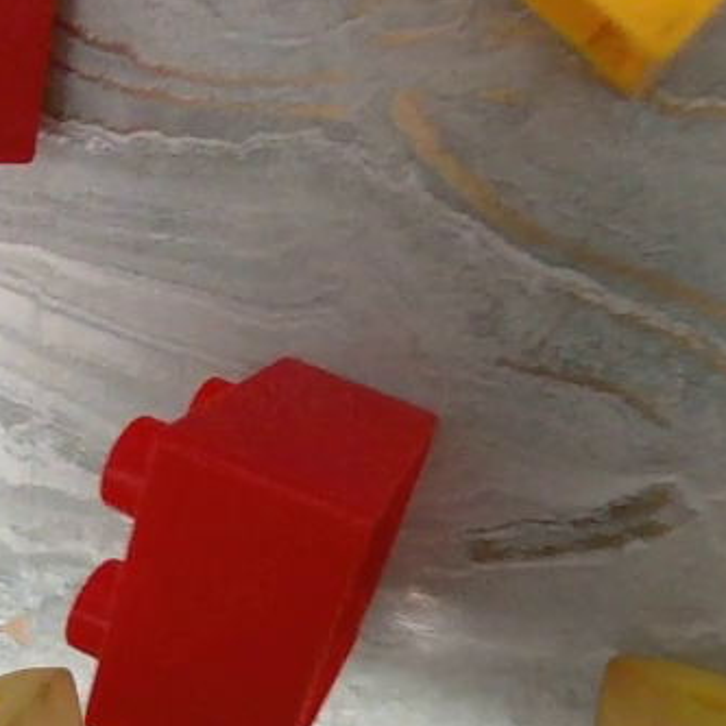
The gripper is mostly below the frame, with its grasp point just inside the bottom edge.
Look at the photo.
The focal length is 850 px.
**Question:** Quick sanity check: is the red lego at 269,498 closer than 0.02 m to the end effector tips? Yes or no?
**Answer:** no

